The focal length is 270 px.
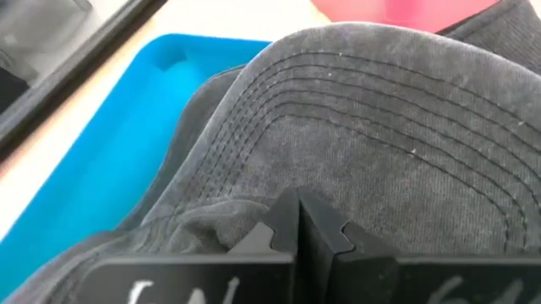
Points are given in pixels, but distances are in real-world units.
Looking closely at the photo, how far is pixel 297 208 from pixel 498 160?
0.062m

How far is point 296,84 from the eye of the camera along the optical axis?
0.341 ft

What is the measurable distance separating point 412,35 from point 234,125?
0.234ft

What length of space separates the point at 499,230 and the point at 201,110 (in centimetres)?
12.9

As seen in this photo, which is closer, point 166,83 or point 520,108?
point 520,108

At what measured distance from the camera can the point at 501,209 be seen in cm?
8.0

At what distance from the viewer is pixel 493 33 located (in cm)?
8.7

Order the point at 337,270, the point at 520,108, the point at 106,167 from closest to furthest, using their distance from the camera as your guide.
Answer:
the point at 337,270, the point at 520,108, the point at 106,167

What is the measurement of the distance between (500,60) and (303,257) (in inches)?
3.36

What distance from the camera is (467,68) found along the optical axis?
0.278 ft

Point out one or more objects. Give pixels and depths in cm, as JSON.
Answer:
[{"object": "grey cloth", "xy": [254, 212], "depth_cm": 10.3}, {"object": "stitched brim", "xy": [372, 143], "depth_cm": 9.3}]

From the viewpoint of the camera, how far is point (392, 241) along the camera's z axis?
91 mm

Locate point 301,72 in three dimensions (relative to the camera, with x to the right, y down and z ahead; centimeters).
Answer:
(1.1, -3.1, 10.3)

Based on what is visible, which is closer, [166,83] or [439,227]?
[439,227]

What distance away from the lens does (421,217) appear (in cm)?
8.7

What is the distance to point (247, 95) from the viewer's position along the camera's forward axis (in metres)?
0.111

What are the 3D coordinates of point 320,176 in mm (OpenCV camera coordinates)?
(17, 8, 100)

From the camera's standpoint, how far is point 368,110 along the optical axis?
94 mm
